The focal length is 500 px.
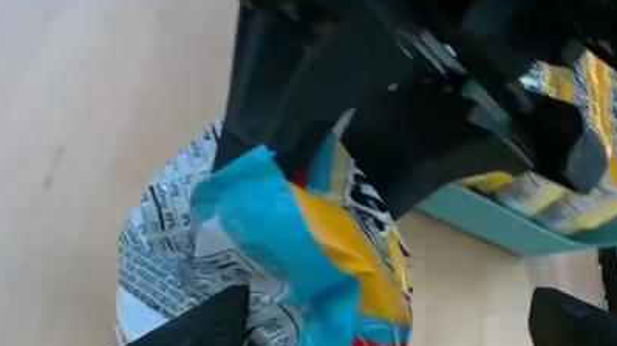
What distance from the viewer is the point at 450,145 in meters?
0.15

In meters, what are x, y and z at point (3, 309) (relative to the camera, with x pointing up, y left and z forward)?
(-0.051, 0.113, 0.190)

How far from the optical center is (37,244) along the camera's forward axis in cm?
20.5

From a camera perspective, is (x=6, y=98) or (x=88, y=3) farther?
(x=88, y=3)

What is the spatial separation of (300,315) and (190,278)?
0.095ft

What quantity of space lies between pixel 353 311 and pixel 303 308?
11 millimetres

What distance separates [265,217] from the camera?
0.10 m

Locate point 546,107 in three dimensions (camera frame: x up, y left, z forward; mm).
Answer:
(22, -79, 162)

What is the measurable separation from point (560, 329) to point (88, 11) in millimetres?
260

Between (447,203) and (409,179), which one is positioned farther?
(447,203)

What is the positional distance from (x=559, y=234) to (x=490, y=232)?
4.2cm

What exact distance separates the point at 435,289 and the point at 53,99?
0.23m

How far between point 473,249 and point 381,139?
20.3 centimetres

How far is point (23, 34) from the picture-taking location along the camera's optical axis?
9.56 inches

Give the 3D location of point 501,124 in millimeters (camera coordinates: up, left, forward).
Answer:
(15, -59, 150)

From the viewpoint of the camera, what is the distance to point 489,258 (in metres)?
0.34

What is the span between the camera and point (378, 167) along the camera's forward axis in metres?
0.16

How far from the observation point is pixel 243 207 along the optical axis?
0.338 ft

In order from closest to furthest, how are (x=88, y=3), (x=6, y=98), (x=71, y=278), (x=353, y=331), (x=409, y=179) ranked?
1. (x=353, y=331)
2. (x=409, y=179)
3. (x=71, y=278)
4. (x=6, y=98)
5. (x=88, y=3)

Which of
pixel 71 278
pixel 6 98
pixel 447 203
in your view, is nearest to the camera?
pixel 71 278

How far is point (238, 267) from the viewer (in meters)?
0.11

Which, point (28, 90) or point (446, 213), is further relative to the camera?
point (446, 213)

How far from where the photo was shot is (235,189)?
0.10 m
